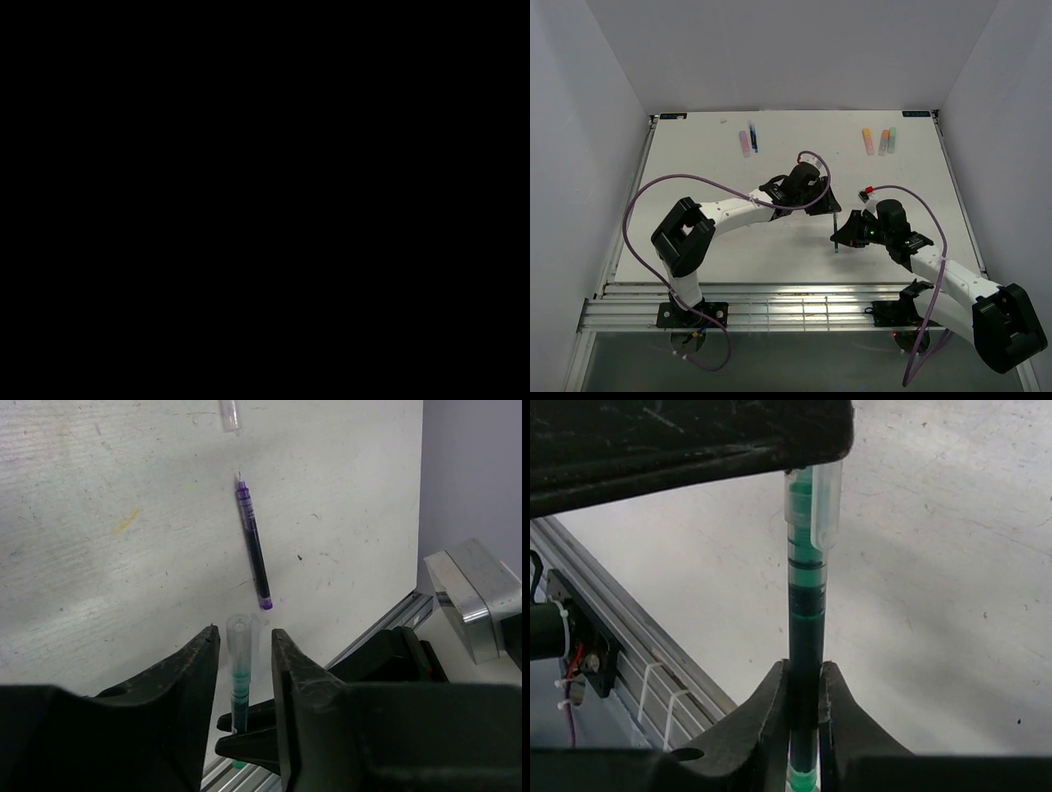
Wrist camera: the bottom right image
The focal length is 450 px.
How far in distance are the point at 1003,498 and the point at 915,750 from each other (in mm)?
117

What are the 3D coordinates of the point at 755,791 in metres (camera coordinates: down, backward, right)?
(0.032, -0.071, -0.006)

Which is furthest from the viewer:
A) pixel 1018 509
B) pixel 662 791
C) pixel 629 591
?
pixel 629 591

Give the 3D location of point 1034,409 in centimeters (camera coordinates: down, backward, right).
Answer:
(-6.8, -15.9, 8.9)

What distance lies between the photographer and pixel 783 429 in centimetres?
7.9

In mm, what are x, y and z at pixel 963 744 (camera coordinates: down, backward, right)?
(64, -182, 74)

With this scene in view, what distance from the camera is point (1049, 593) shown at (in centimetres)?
15.6

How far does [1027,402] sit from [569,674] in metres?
0.509

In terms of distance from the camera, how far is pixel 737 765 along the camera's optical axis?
6.6cm

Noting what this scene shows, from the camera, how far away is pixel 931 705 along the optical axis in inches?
7.60

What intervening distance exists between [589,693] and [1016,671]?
48.3cm

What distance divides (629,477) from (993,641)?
0.148 metres

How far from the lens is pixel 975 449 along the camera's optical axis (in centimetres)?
17.6

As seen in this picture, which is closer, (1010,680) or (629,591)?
(1010,680)

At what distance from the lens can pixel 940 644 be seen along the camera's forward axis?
7.47 inches

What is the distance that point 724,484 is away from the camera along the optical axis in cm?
30.5

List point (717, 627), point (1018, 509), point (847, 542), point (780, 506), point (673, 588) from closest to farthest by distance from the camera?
point (1018, 509) < point (847, 542) < point (780, 506) < point (717, 627) < point (673, 588)

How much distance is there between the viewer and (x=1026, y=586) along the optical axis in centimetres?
16.2

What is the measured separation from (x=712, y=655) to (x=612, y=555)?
0.190 m

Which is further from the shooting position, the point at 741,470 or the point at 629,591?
the point at 629,591

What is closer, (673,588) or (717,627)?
(717,627)

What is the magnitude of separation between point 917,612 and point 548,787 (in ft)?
0.594

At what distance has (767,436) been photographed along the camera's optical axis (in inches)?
3.10
